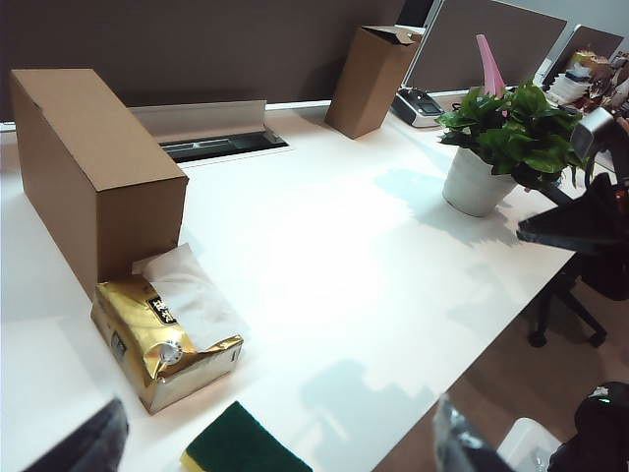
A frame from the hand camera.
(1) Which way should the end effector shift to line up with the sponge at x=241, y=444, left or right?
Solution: The answer is left.
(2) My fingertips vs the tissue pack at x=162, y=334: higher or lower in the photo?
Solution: The fingertips are lower in the photo.
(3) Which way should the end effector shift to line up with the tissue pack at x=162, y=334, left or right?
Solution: The answer is left.
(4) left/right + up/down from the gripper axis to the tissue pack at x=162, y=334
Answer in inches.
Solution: It's 5.9 in left and 8.5 in down in the gripper's frame.
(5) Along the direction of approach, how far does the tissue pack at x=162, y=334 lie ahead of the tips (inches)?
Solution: 10.7 in more.
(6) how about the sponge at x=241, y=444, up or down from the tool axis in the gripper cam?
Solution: Camera frame says down.
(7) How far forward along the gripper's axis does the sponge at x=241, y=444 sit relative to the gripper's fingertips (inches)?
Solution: About 8.2 in, forward only.
